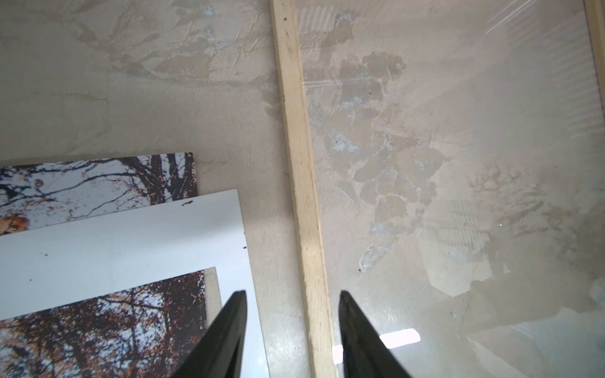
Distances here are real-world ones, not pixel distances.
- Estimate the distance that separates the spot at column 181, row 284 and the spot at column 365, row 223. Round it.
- I'd say 14 centimetres.
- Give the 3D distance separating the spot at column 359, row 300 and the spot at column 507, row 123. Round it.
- I'd say 20 centimetres.
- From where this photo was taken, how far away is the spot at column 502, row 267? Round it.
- It's roughly 18 centimetres from the lens.
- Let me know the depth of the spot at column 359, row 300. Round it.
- Maybe 17 centimetres.
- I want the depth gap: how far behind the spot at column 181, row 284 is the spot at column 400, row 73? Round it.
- 3 centimetres more distance.
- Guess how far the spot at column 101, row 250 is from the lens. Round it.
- Somewhere near 14 centimetres.
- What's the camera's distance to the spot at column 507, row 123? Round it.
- Depth: 19 centimetres.
